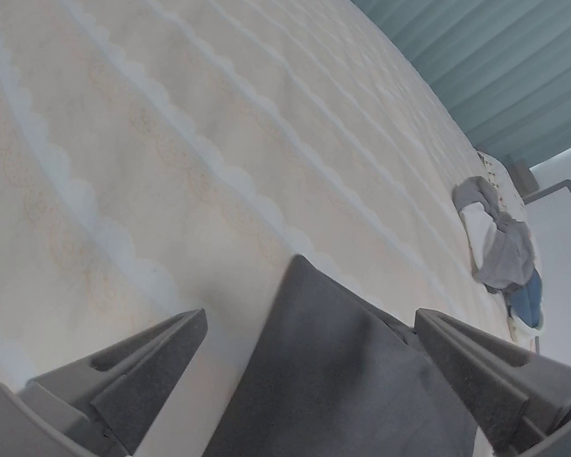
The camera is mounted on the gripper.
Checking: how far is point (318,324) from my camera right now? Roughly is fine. 13 centimetres
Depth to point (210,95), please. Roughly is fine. 15 centimetres
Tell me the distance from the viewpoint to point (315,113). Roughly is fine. 21 centimetres
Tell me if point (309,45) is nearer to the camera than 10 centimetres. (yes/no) No
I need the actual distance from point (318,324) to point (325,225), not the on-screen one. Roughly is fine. 7 centimetres
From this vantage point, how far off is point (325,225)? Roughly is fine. 17 centimetres
